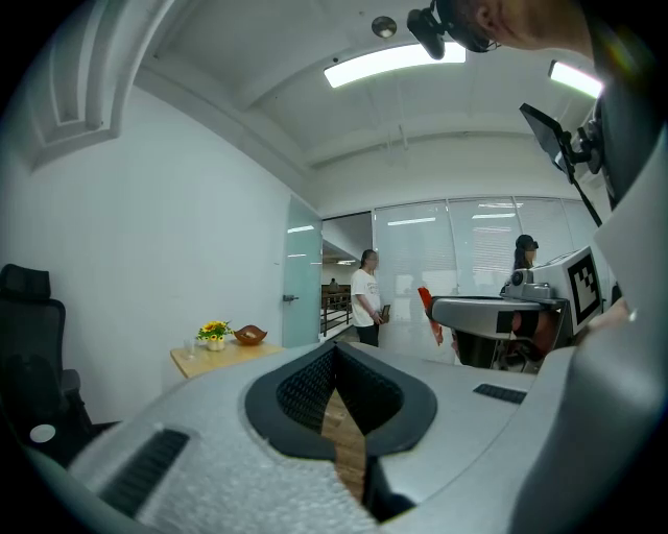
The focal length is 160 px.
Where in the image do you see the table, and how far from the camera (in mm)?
(225, 355), 718 mm

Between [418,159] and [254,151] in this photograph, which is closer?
[254,151]

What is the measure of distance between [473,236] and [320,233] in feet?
7.654

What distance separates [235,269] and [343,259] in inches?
123.26

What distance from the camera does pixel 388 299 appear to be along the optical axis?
2104mm

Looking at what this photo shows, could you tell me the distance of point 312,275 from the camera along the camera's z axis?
2.390 metres

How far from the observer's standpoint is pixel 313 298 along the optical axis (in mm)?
2372

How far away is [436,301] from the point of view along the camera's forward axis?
0.404ft

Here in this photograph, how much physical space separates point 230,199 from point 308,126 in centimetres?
177.0

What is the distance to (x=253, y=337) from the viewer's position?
97.2 centimetres

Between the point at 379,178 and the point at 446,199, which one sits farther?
the point at 379,178

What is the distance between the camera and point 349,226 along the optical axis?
305.6 centimetres

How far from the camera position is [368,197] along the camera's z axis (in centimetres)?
241.7

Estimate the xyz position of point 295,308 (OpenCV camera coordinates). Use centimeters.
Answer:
(-51.1, 57.0, 200.6)

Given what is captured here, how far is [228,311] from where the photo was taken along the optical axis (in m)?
1.219

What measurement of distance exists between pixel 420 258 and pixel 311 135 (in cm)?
255.9

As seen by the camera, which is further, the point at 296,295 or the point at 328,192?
the point at 328,192

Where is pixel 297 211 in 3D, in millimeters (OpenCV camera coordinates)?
(-529, -782, 2175)
